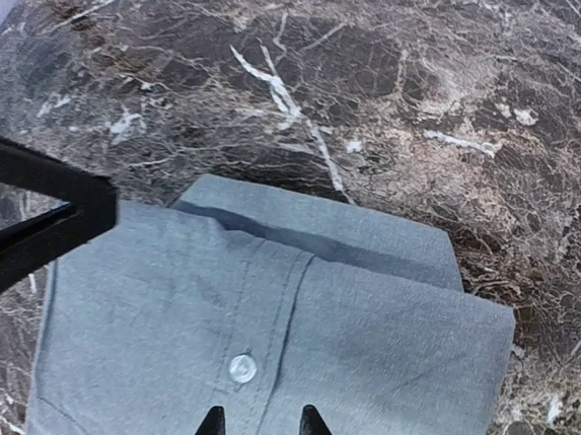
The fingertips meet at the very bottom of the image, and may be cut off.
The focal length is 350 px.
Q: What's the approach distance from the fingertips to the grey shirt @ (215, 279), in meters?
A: 0.069 meters
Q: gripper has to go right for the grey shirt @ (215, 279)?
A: Nope
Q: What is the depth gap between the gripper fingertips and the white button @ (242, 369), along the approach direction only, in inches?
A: 1.6 inches
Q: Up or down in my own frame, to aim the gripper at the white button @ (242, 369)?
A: Down
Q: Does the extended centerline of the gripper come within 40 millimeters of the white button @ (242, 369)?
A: Yep
